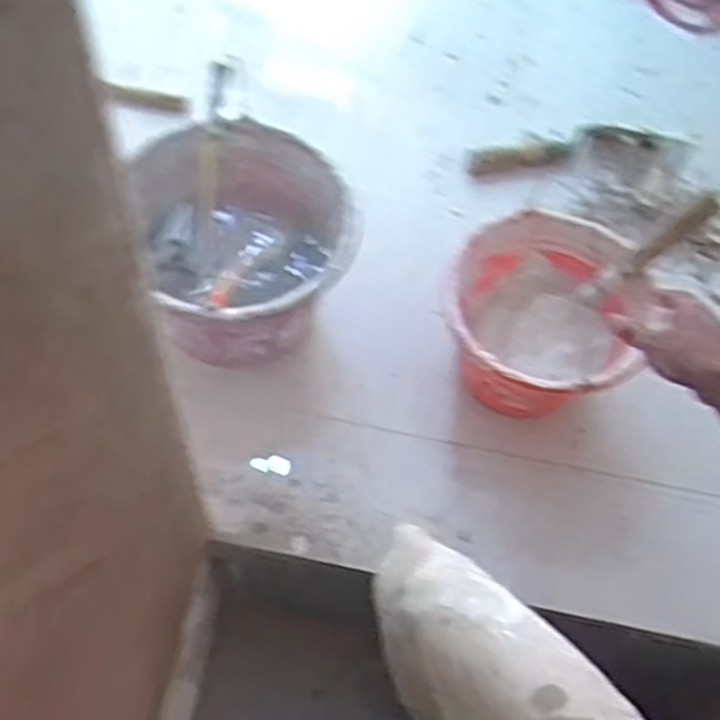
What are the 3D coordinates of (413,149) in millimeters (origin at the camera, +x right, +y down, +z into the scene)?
(84, -332, 1305)

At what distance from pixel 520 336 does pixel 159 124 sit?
603 millimetres

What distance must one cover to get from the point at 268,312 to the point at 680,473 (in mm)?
544

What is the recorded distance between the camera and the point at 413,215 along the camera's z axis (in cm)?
117.5

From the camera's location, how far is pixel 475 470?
3.241 feet

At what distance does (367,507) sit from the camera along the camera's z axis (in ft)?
3.132

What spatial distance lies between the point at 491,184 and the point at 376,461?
503 millimetres

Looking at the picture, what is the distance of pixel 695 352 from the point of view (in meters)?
0.704

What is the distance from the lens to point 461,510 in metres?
0.968

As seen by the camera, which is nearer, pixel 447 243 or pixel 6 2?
pixel 6 2

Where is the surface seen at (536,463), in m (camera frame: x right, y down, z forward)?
(0.216, 0.128, 0.995)

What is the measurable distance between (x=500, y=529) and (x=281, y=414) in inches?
11.78

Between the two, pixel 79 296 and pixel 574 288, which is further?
pixel 574 288

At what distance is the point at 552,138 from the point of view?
129.6cm

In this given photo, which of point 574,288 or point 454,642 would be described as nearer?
point 454,642

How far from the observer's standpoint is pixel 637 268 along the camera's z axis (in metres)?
0.964

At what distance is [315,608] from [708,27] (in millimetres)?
1234

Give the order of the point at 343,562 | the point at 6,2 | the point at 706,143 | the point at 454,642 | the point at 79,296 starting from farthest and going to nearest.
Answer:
the point at 706,143 > the point at 343,562 > the point at 454,642 > the point at 79,296 > the point at 6,2

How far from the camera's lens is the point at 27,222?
12.49 inches

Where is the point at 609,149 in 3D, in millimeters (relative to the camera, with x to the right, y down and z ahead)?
(387, -325, 1289)

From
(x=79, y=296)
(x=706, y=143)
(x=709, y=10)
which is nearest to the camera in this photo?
(x=79, y=296)

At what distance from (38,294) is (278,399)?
2.214 ft

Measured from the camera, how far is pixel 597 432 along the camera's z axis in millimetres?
1016
